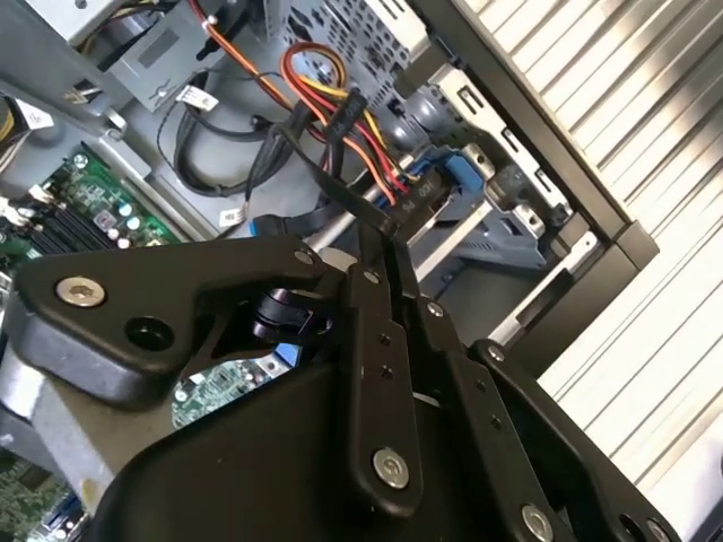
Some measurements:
| far object the spot at pixel (672, 274) vs the spot at pixel (478, 461) | the spot at pixel (672, 274) |
| range delta the spot at pixel (649, 72) minus the spot at pixel (365, 460) | 311 mm |
| dist the spot at pixel (365, 460) to the spot at pixel (185, 61) | 270 mm |
| estimated depth of the spot at pixel (87, 134) | 303 mm |
